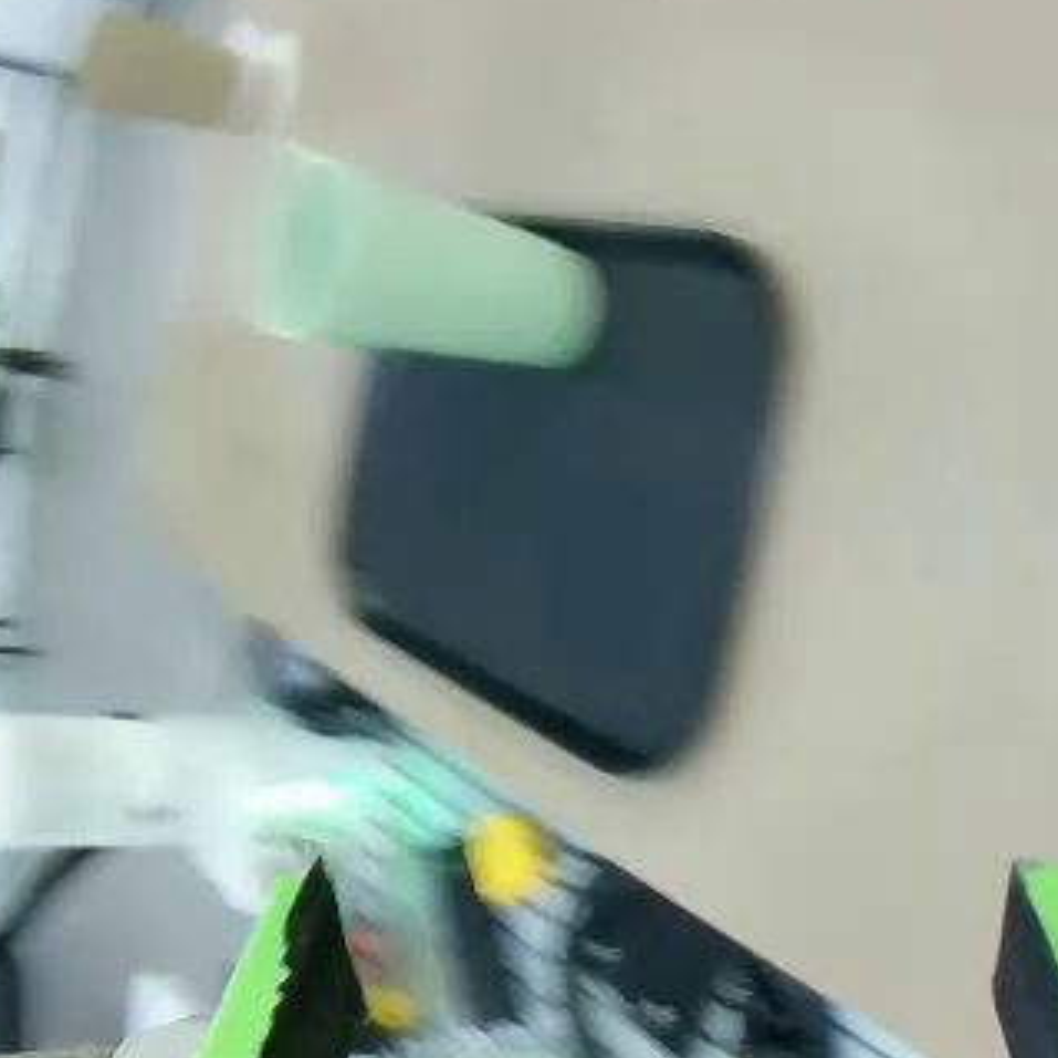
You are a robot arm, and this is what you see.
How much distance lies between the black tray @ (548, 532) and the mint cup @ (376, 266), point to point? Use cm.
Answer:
approx 18.3 centimetres
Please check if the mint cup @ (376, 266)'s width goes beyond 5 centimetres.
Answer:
yes
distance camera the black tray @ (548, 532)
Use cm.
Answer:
About 63.9 centimetres.
